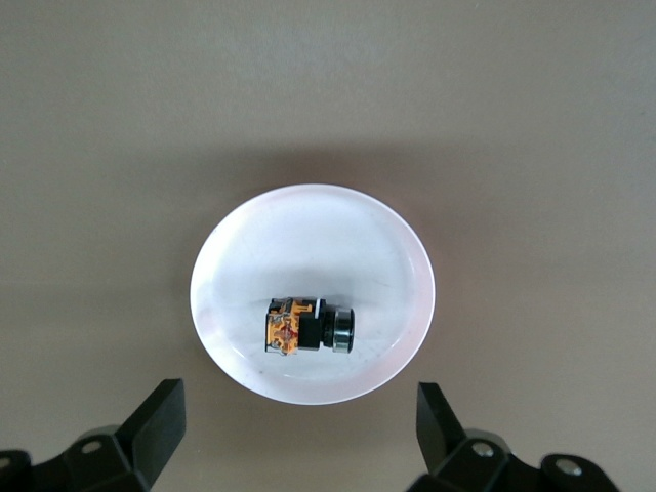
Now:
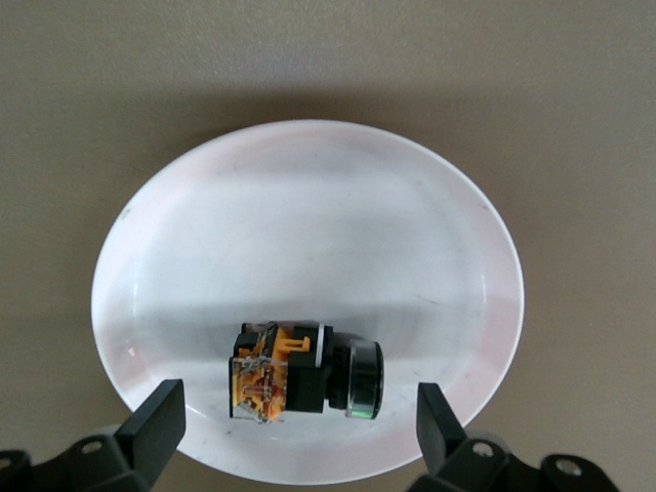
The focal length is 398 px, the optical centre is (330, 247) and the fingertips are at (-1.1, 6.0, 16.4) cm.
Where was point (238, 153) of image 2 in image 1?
[272, 200]
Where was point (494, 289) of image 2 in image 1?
[420, 276]
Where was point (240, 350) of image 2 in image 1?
[271, 311]
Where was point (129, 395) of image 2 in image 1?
[206, 340]
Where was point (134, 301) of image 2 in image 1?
[211, 284]
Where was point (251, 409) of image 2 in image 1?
[277, 346]
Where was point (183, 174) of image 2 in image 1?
[243, 212]
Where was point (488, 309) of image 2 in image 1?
[417, 288]
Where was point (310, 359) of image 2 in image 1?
[312, 314]
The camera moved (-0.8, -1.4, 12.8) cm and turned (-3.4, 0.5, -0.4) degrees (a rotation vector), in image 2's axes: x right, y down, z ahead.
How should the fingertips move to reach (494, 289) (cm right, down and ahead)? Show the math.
In image 1: (420, 276)
Lens distortion: small
Without the rotation = (420, 276) rotated by (3.4, -0.5, 0.4) degrees = (416, 253)
Shift in x = 416 - 494 = -78 px
Pixels from centre = 416 - 330 = 86 px
Depth = (focal length * move right - pixels from centre * move ahead) / shift = (398 * (-0.8) - 86 * 12.8) / (-78) = (-318.4 - 1100.8) / (-78) = -1419.2 / (-78) = 18.2 cm
Right of the camera = (x - centre x) * depth / focal length = (494 - 330) * 18.2 / 398 = 7.5 cm
Down from the camera = (y - centre y) * depth / focal length = (289 - 247) * 18.2 / 398 = 1.9 cm
Offset = (right, down, depth) - fingertips = (7.5, 1.9, 18.2) - (-1.1, 6.0, 16.4) = (8.6, -4.1, 1.8) cm
Between the fingers? no
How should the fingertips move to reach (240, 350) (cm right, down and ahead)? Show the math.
In image 1: (271, 311)
Lens distortion: small
Without the rotation = (271, 311) rotated by (3.4, -0.5, 0.4) degrees = (268, 287)
Shift in y = 287 - 350 = -63 px
Pixels from centre = 287 - 247 = 40 px
Depth = (focal length * move down - pixels from centre * move ahead) / shift = (398 * (-1.4) - 40 * 12.8) / (-63) = (-557.2 - 512) / (-63) = -1069.2 / (-63) = 17.0 cm
Right of the camera = (x - centre x) * depth / focal length = (240 - 330) * 17.0 / 398 = -3.8 cm
Down from the camera = (y - centre y) * depth / focal length = (350 - 247) * 17.0 / 398 = 4.4 cm
Offset = (right, down, depth) - fingertips = (-3.8, 4.4, 17.0) - (-1.1, 6.0, 16.4) = (-2.7, -1.6, 0.6) cm
Between the fingers? maybe
